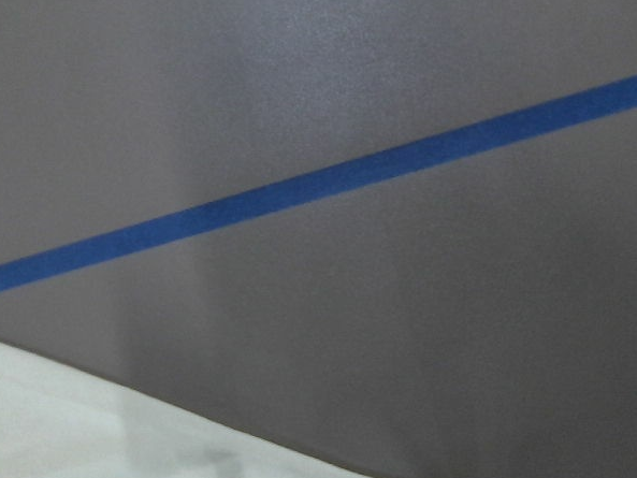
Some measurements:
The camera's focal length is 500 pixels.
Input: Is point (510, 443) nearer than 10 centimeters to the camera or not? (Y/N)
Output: N.
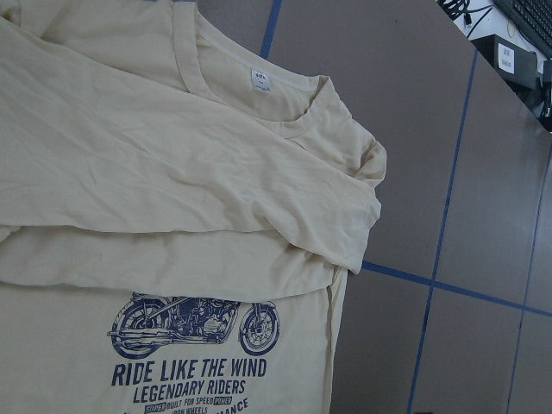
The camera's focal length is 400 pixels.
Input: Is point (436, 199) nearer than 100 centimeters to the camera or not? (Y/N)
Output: Y.
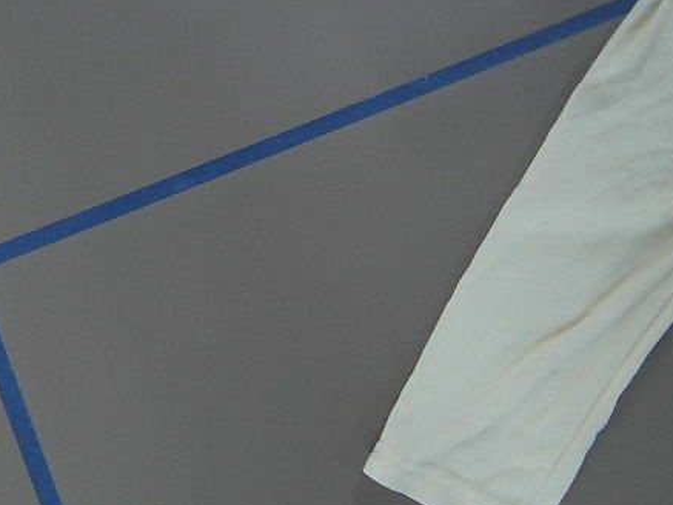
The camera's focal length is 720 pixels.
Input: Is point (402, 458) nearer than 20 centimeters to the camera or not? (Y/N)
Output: N.
